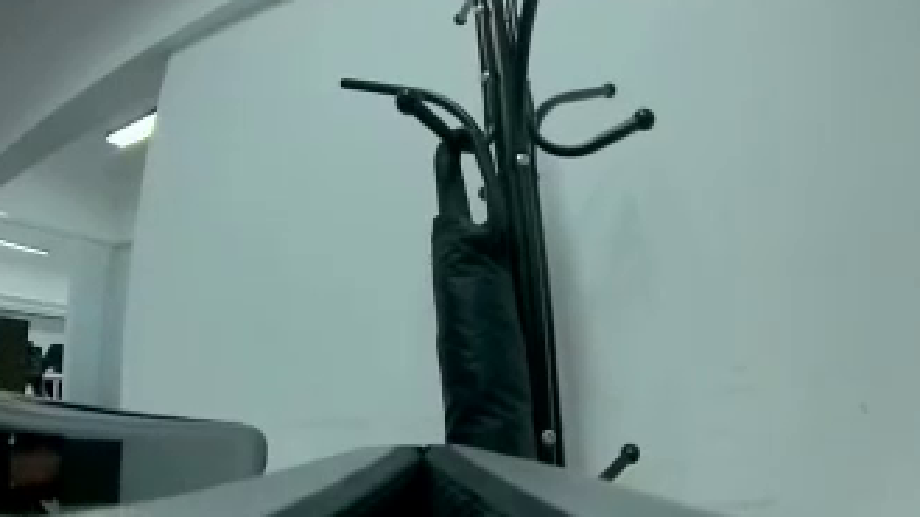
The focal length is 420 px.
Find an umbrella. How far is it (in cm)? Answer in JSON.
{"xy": [479, 314], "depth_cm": 30.3}
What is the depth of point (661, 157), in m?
0.671
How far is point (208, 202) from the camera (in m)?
1.056
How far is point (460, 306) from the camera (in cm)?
30.9
